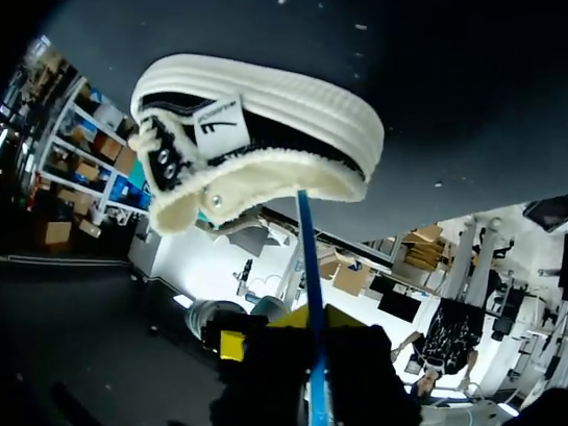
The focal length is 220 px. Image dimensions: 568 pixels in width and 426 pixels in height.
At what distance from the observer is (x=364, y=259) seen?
1.39 m

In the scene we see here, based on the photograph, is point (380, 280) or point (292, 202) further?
point (380, 280)

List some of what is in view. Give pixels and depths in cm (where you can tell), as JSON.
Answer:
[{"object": "shoe", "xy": [264, 128], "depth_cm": 12.0}, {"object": "insole", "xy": [310, 287]}]

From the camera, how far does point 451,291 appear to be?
4.180 feet

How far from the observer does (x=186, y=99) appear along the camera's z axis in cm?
13.2

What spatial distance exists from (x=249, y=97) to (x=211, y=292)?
3.93 m

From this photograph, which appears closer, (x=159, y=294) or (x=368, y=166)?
(x=368, y=166)

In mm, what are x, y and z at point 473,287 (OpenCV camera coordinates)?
(1462, 588, 1152)

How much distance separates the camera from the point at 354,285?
171.5cm

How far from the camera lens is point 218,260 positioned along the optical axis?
3552 millimetres

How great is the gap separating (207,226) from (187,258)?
214.4 cm

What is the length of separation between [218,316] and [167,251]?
4.04m

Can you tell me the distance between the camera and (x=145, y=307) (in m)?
3.42

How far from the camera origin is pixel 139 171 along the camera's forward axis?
0.51 m

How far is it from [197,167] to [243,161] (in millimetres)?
29

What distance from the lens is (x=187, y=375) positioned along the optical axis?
2.55m

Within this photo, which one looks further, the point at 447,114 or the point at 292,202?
the point at 292,202

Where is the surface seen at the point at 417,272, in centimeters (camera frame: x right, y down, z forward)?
(197.0, 88.9, 273.7)
